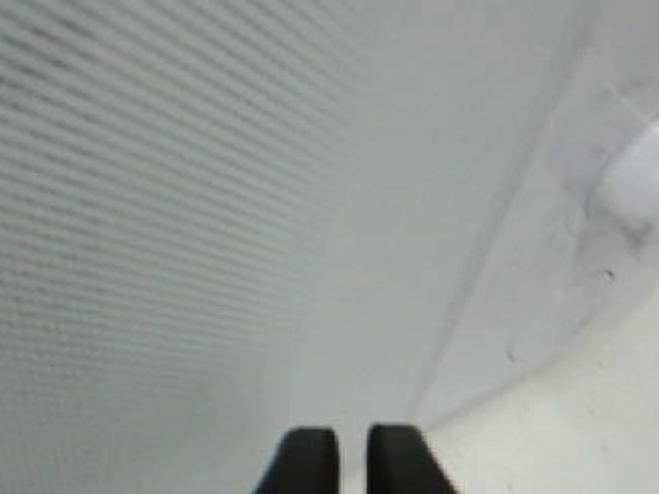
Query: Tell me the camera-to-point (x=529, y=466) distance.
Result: Depth: 284 mm.
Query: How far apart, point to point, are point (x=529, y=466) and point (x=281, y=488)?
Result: About 198 mm.
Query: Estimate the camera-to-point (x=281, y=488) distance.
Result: The camera is 100 mm from point (x=281, y=488).
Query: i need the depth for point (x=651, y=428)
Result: It's roughly 296 mm from the lens.
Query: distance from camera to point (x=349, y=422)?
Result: It's 223 mm away.
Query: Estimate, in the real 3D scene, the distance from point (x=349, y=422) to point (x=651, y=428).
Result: About 118 mm.
